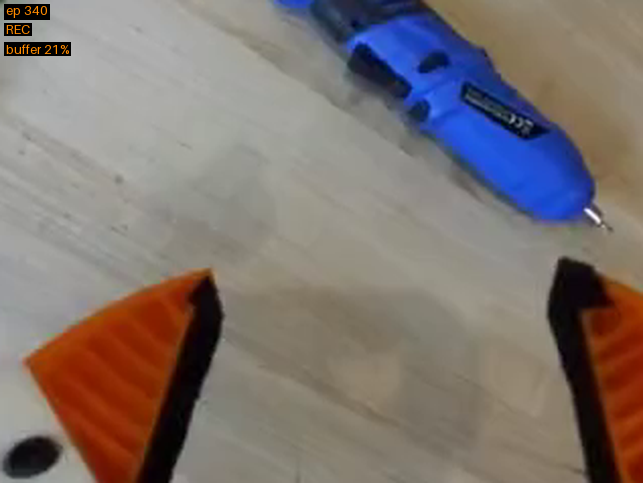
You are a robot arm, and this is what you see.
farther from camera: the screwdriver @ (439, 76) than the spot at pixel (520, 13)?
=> no
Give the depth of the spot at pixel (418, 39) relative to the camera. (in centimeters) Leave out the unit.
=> 39
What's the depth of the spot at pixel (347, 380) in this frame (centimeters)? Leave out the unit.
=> 40
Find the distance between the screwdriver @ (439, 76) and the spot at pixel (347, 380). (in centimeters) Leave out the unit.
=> 17
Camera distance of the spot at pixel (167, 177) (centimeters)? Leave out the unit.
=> 39
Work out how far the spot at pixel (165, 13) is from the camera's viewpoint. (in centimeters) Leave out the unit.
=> 40
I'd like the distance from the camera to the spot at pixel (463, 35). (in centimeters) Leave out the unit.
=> 44
